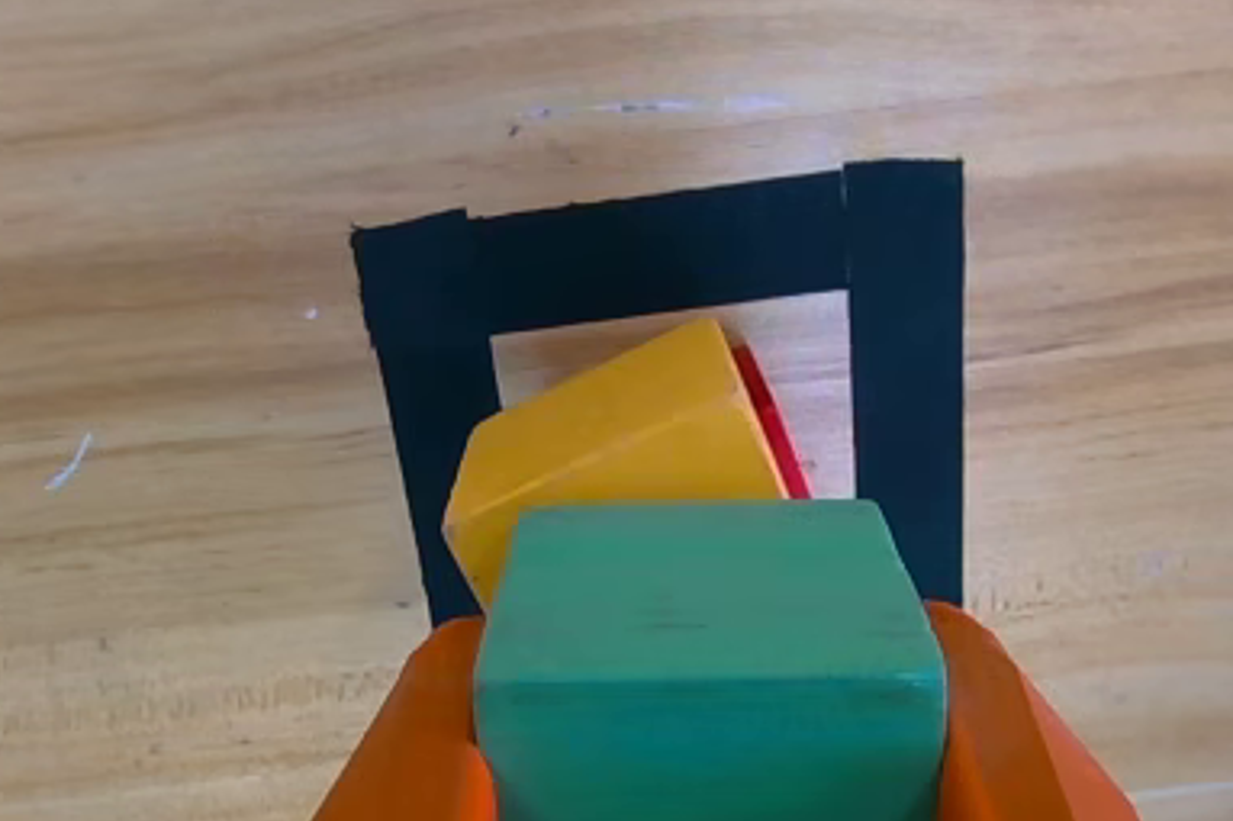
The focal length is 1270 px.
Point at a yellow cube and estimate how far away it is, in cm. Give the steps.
Location: (661, 423)
Edge pixels: (444, 516), (749, 405)
Size in pixels = √((749 − 444)² + (516 − 405)²) = 325 px
Real size ≈ 3.9 cm
Distance from the camera = focal length × real size ÷ size in pixels = 1270 × 3.9 ÷ 325 = 15.2 cm
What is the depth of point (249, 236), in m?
0.213
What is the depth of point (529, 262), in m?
0.216
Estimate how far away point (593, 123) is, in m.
0.206
